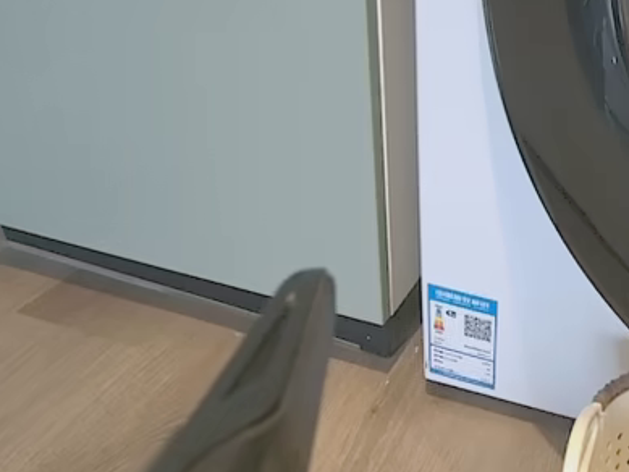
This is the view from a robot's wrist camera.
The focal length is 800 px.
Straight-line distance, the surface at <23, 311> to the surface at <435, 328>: 22.5in.
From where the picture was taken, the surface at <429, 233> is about 26.7in away.
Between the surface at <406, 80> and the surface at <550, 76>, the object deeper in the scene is the surface at <406, 80>.
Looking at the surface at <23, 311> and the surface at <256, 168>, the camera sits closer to the surface at <256, 168>.
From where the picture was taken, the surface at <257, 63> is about 26.5in away.
